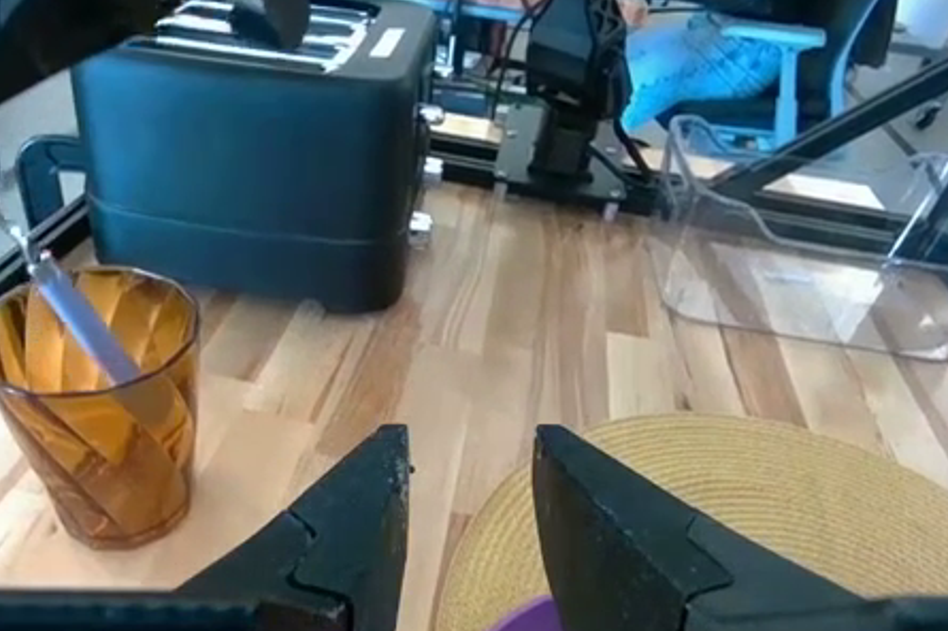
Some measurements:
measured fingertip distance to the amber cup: 0.22 metres
